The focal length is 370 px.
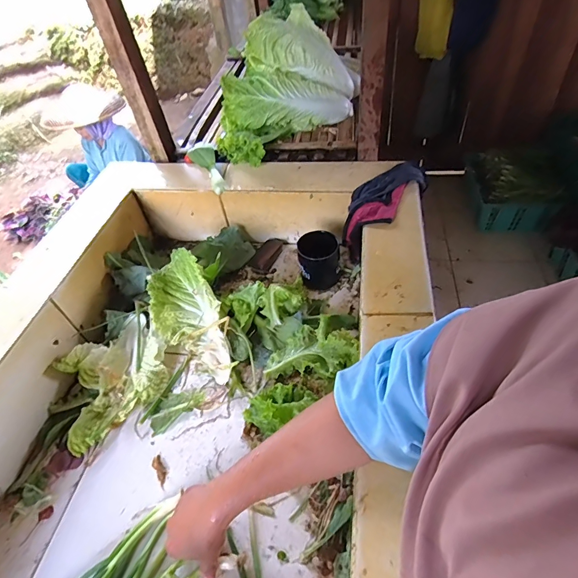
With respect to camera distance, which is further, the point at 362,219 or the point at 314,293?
the point at 314,293

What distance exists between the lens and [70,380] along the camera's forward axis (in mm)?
651

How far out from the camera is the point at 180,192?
2.543 feet

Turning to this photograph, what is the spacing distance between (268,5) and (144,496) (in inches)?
64.56

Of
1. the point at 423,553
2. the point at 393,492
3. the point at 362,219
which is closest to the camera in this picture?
the point at 423,553

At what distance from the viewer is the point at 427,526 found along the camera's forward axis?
23.9 cm

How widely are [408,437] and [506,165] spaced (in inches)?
67.34

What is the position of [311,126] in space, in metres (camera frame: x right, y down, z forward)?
(0.051, -0.363, 0.830)

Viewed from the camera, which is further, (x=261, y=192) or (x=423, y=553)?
(x=261, y=192)

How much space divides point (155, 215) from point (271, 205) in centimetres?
26.9

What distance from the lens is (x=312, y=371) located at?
0.62 m

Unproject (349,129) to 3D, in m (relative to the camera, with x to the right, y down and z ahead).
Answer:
(0.136, -0.359, 0.833)

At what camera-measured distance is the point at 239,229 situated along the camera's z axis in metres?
0.81

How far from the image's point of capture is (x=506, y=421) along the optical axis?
0.21 metres

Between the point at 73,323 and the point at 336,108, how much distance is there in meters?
0.69

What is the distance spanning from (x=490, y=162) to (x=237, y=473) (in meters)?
1.84

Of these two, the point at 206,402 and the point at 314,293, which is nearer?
the point at 206,402

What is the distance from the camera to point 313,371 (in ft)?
2.03

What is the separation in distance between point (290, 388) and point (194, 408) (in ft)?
0.52

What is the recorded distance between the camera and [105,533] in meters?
0.50

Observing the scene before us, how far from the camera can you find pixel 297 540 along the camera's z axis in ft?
1.55

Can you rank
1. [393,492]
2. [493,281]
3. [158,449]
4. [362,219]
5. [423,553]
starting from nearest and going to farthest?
[423,553] < [393,492] < [158,449] < [362,219] < [493,281]

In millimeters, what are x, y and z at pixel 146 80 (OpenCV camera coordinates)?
(-272, -399, 714)
